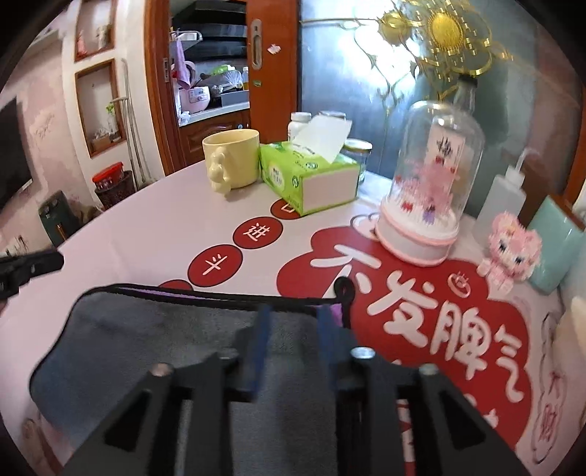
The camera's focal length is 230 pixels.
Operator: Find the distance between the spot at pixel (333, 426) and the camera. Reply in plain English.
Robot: Measured from the camera, the spot at pixel (333, 426) is 4.2 inches away.
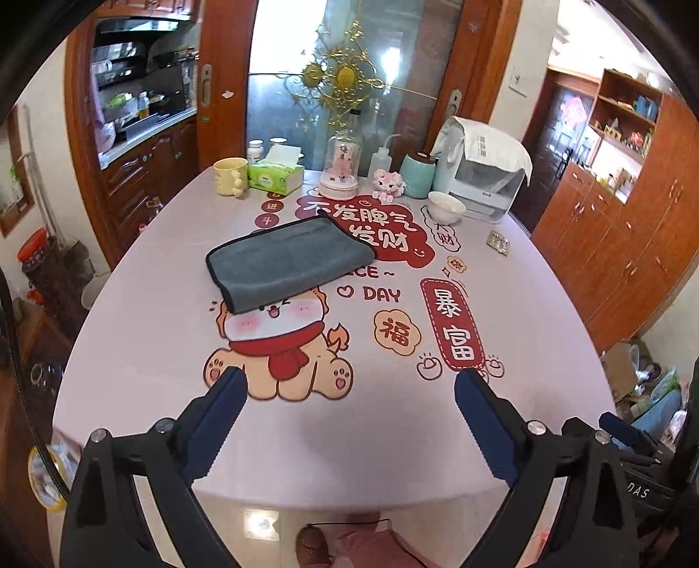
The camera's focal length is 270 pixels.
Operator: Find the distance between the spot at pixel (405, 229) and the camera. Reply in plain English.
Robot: Measured from the camera, the spot at pixel (405, 229) is 25.6 inches away.
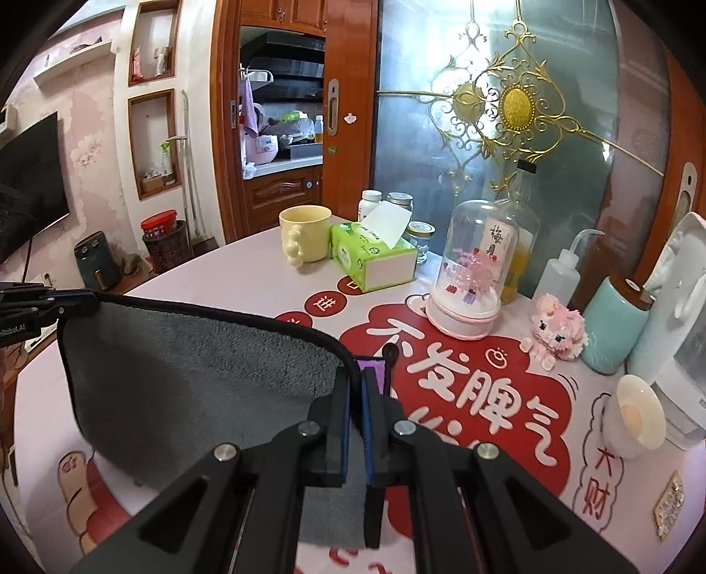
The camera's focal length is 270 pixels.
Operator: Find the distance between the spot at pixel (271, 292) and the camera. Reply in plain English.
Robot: Measured from the camera, the spot at pixel (271, 292) is 16.0 inches away.
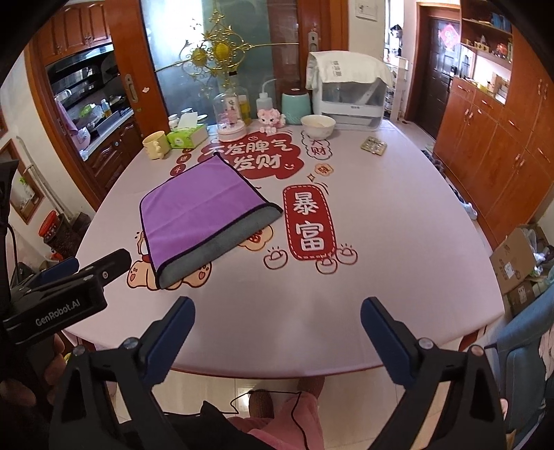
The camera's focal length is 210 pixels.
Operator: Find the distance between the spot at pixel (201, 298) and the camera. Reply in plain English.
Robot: Measured from the camera, the spot at pixel (201, 298) is 13.7 inches away.
